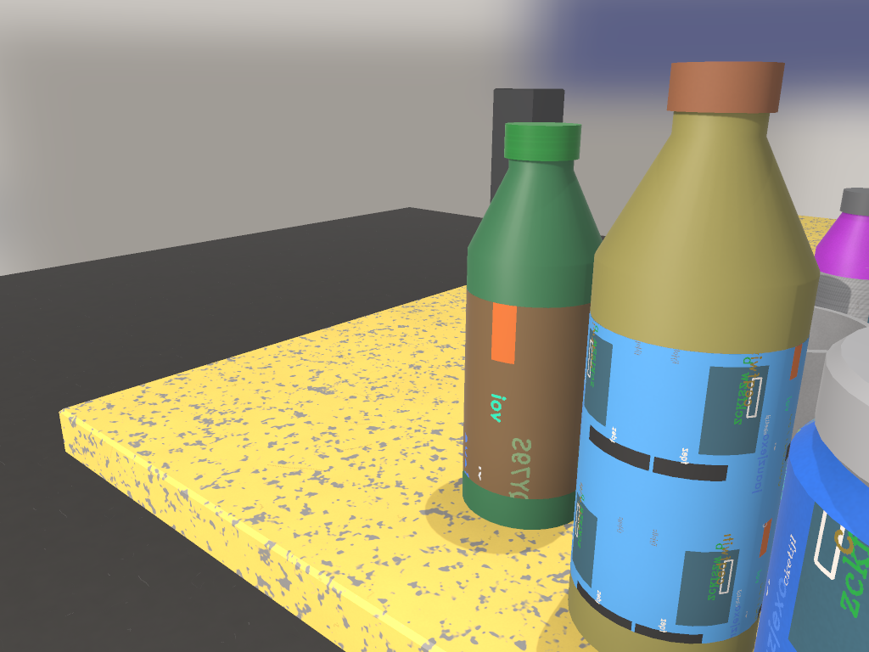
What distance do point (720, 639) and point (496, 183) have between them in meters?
2.018

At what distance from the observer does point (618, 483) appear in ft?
0.737

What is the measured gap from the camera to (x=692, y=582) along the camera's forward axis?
0.222 metres

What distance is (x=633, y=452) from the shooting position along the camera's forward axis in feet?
0.716

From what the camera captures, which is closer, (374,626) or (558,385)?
(374,626)

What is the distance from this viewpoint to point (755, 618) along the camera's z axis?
0.238 metres

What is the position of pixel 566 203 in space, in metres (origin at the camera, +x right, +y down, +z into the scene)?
(0.051, -0.047, 0.282)

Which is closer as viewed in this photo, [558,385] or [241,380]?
[558,385]

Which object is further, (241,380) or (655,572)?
(241,380)

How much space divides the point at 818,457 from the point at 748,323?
80 mm

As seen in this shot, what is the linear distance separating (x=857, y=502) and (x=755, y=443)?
103 millimetres

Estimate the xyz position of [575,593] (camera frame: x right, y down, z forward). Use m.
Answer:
(0.049, 0.094, 0.255)

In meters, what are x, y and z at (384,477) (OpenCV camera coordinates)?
(-0.024, 0.074, 0.354)

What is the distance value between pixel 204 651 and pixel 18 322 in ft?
8.165

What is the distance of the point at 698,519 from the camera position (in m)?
0.215

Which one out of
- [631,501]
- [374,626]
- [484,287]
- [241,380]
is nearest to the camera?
[631,501]

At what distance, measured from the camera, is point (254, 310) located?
3518 mm

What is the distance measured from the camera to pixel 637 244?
20.8cm

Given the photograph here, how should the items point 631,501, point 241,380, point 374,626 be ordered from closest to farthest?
point 631,501 → point 374,626 → point 241,380

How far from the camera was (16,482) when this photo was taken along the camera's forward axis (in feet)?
6.512

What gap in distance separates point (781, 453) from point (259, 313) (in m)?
3.382

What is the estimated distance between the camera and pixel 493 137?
2.147 metres

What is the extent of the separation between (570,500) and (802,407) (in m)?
0.102
